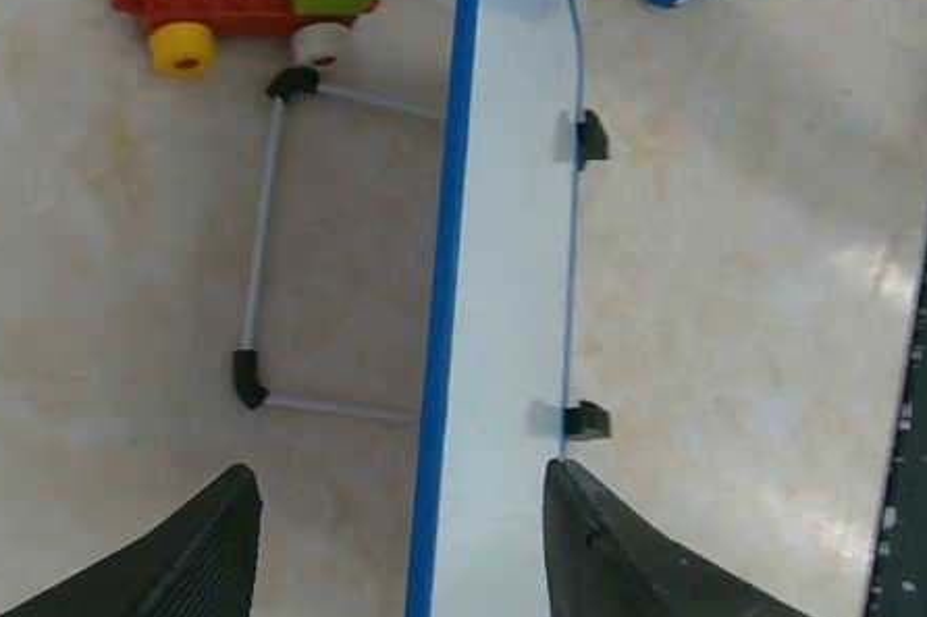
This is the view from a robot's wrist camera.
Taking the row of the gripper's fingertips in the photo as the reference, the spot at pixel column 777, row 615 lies below it.
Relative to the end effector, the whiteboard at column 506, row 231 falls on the right.
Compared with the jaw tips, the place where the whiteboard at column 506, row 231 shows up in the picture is higher.
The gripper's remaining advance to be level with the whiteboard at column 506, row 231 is 13.1 centimetres.
